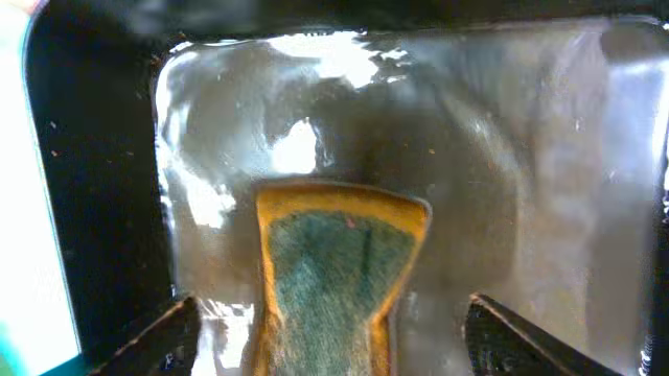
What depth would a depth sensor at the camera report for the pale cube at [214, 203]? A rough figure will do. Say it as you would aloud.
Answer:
pale cube not found
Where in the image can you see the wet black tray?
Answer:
[94, 209]
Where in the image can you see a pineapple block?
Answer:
not found
